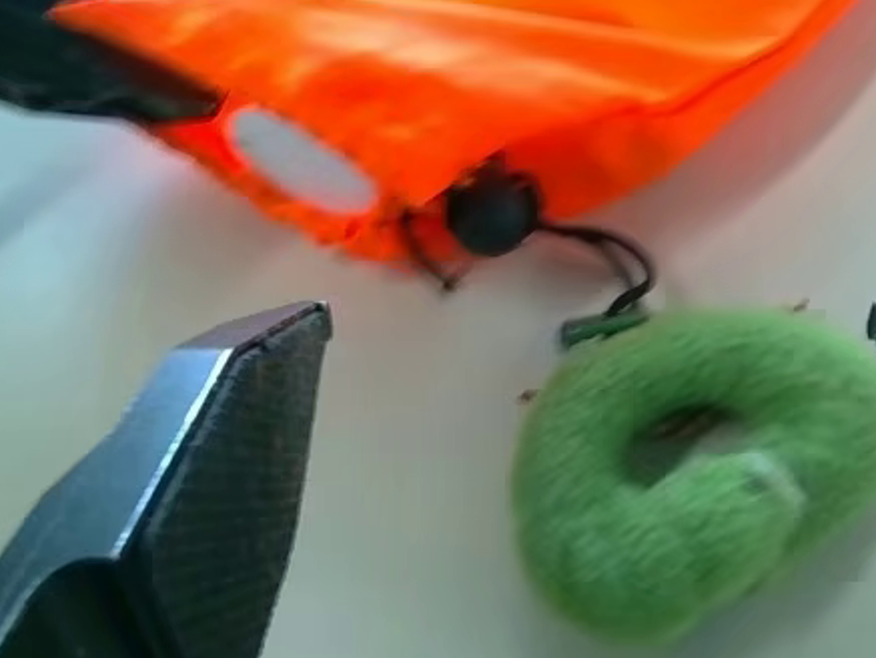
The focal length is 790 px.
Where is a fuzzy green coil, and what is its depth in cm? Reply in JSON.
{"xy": [698, 456], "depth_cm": 14.1}
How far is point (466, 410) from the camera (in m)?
0.164
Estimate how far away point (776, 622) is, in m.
0.131
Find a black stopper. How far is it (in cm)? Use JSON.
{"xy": [492, 211], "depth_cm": 16.6}
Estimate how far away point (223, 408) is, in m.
0.070
